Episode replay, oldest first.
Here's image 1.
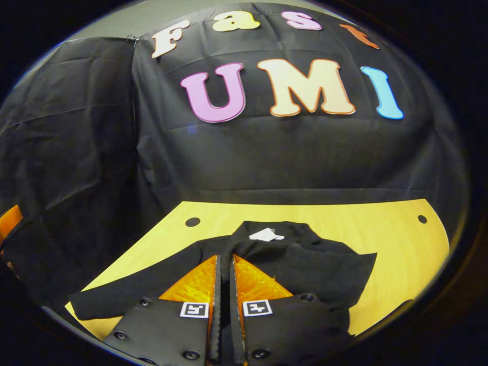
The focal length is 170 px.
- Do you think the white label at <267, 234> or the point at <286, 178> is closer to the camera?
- The white label at <267, 234>.
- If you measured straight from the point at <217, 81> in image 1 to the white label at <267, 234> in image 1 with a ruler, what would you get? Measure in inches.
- Roughly 28.5 in.
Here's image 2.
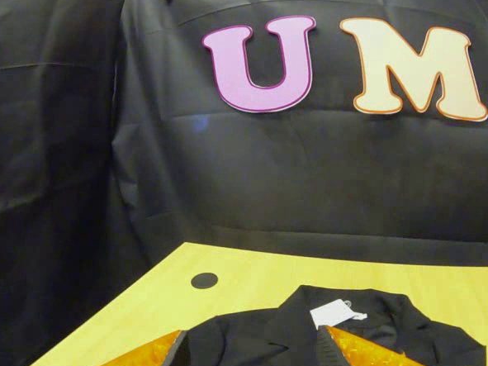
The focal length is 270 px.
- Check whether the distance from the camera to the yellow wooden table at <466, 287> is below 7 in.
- No.
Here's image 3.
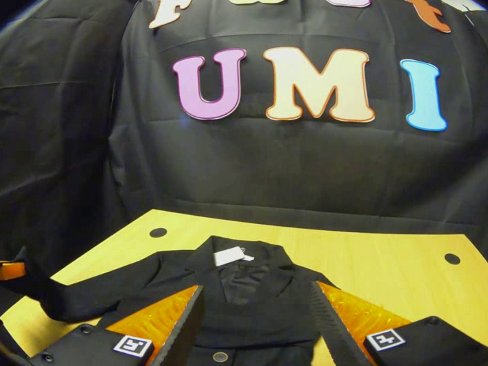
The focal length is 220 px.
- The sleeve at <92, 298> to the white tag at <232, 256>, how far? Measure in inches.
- Roughly 13.4 in.
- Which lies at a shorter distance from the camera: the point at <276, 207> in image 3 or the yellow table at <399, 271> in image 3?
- The yellow table at <399, 271> in image 3.
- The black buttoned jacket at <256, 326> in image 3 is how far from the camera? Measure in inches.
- Roughly 11.0 in.
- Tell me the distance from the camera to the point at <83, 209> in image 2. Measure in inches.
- Roughly 29.5 in.
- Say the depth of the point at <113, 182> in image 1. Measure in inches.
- Roughly 26.0 in.
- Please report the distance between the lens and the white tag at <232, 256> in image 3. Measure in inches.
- Roughly 19.5 in.
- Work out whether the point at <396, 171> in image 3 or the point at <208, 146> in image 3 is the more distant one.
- The point at <208, 146> in image 3.
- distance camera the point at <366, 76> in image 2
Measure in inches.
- Roughly 22.9 in.
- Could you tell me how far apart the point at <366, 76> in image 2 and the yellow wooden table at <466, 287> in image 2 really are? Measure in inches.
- Roughly 22.6 in.
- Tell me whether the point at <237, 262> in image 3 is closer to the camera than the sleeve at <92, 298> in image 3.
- No.
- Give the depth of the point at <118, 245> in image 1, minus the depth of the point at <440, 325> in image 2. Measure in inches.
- 14.6 in.
